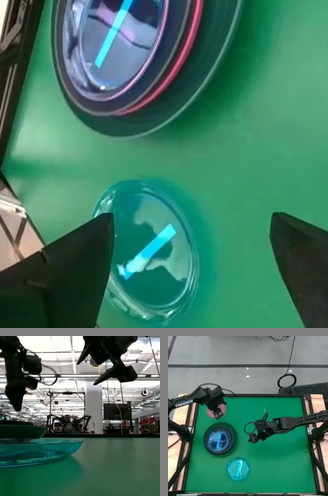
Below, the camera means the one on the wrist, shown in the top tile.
In the pointing direction, the distance still to close between the jaws and the dark grey plate at [141, 119] is 8 inches.
With the gripper as reference, the dark grey plate at [141, 119] sits to the left.
